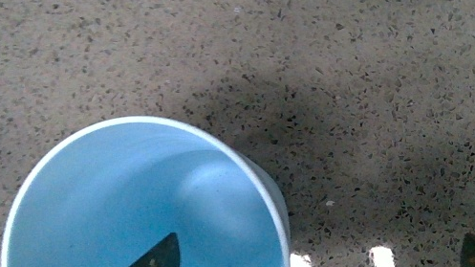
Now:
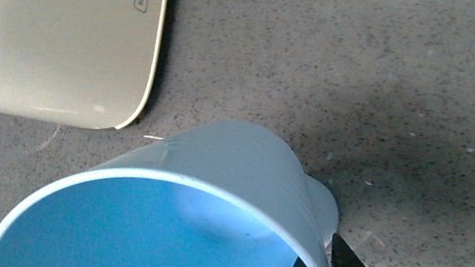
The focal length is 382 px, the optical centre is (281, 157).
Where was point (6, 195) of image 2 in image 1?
out of view
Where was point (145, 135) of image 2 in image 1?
out of view
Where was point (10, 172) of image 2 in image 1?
out of view
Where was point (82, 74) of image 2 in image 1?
out of view
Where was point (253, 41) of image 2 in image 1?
out of view
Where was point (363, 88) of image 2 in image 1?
out of view
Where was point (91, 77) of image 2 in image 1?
out of view
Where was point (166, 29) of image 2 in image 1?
out of view
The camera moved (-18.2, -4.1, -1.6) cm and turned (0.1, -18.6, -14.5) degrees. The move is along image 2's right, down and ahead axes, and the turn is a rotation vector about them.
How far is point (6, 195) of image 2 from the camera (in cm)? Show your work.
Match in image 1: out of view, so can't triangulate
Estimated depth ≈ 42.6 cm
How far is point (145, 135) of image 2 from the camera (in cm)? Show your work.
Match in image 1: out of view, so can't triangulate
Estimated depth ≈ 34.8 cm
